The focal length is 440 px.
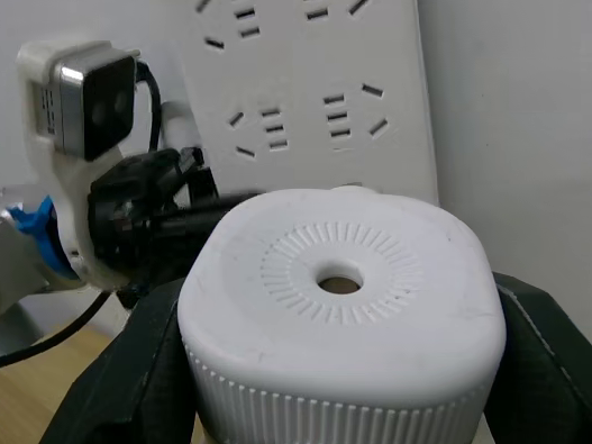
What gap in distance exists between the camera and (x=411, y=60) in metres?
0.16

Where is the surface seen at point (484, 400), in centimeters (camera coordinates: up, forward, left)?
(-2.9, 6.9, -3.0)

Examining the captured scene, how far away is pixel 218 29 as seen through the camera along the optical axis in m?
0.16

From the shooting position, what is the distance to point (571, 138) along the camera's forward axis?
0.602 feet

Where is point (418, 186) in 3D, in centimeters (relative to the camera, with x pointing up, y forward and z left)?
(1.5, 18.5, -5.2)

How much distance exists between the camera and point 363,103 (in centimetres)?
16.7

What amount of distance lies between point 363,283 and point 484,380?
0.084 ft

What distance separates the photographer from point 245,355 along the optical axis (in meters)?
0.06

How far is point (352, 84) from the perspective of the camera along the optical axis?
0.16 metres

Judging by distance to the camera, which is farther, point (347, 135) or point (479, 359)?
point (347, 135)

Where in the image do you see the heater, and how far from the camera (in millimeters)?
[339, 307], 72 millimeters

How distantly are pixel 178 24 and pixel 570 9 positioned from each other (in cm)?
14.5

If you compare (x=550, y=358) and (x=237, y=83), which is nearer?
(x=550, y=358)

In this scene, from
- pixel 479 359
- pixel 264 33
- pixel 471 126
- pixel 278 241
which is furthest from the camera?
pixel 471 126

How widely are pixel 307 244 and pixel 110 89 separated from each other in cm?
13.1

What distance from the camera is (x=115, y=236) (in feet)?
0.62

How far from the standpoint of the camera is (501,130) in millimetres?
195

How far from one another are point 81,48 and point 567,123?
199 millimetres
